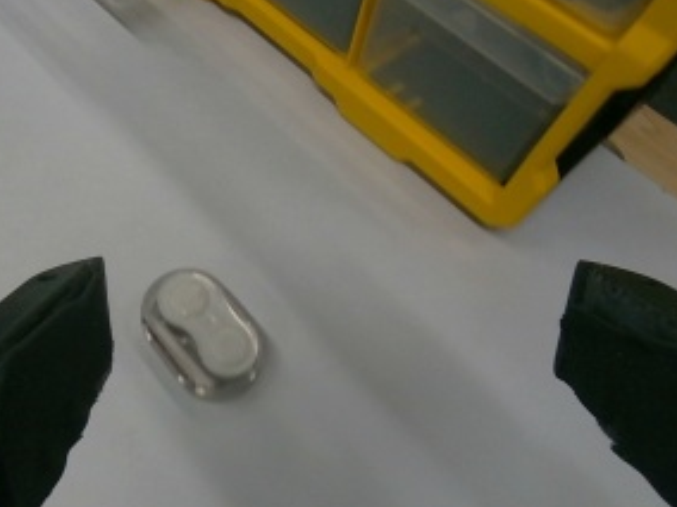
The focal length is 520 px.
(1) Please report the distance between the lens and point (406, 284). Use centimeters. Answer in a sentence.
Solution: It's roughly 28.3 cm from the lens.
(2) Which of point (566, 274) and point (616, 324) is at the front, depth-wise? Tell me briefly.
Solution: Should be point (616, 324).
(3) Of point (589, 179) and point (287, 324), which lies nearer to the camera? Answer in a sentence.
Solution: Point (287, 324) is closest.
(4) Order point (98, 274) and point (442, 462) by distance to the camera: which is closest? Tell me briefly.
Solution: Point (98, 274).
(5) Using depth, how far is point (566, 274) from point (442, 462), in centimeters? Tell me briefly.
Solution: approx 13.6 cm
(6) Measure the straight-line distance from point (406, 284) to point (98, 274). Use centimeters. Answer in a sentence.
Solution: I'd say 21.6 cm.
